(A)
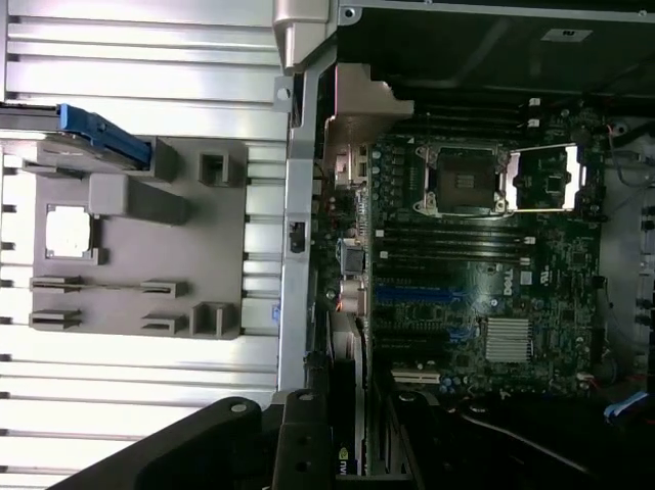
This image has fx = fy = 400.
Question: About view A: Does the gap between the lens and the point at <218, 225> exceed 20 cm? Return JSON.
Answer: {"answer": true}

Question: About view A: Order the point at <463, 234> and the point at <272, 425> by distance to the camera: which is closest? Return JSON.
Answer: {"answer": "point at <272, 425>"}

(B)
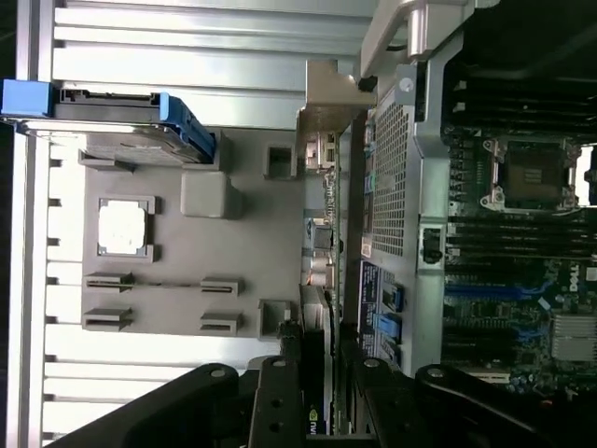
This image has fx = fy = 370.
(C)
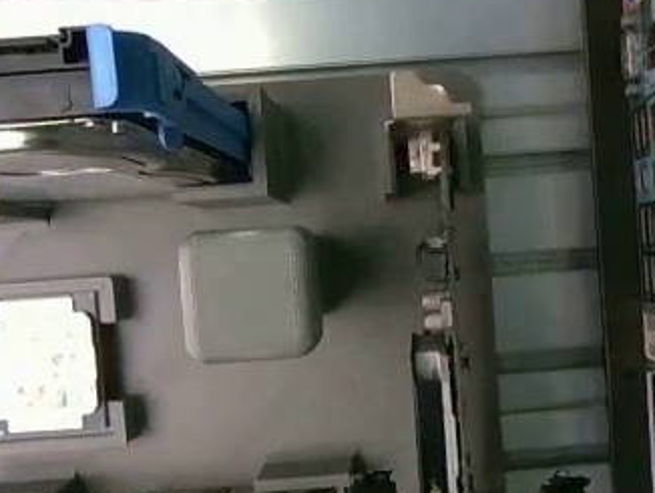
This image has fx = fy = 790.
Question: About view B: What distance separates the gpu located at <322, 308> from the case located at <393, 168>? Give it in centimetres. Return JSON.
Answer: {"answer_cm": 15.2}

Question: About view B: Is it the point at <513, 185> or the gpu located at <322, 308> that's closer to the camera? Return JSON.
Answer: {"answer": "gpu located at <322, 308>"}

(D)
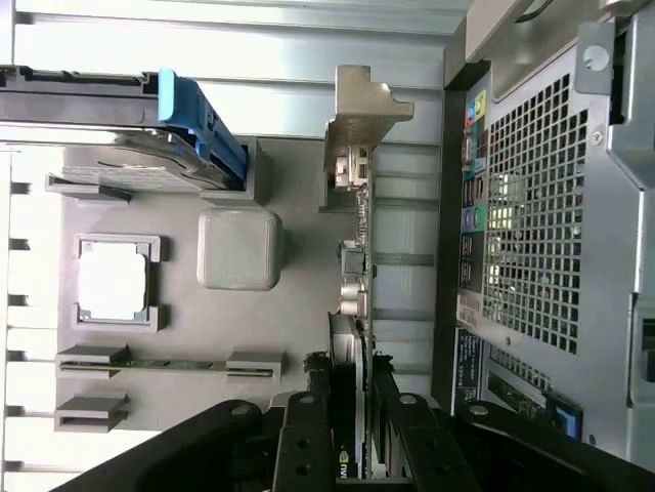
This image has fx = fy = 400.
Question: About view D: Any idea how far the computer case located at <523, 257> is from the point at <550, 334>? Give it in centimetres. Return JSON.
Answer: {"answer_cm": 4.0}

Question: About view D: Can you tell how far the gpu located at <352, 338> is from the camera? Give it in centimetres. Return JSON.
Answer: {"answer_cm": 14.4}

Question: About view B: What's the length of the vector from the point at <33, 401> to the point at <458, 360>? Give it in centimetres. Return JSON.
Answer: {"answer_cm": 43.0}

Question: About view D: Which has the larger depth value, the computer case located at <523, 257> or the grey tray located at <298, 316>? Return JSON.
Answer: {"answer": "grey tray"}

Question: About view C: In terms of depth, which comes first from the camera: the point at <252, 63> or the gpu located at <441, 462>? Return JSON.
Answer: {"answer": "gpu located at <441, 462>"}

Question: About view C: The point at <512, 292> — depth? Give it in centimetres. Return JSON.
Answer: {"answer_cm": 31.0}

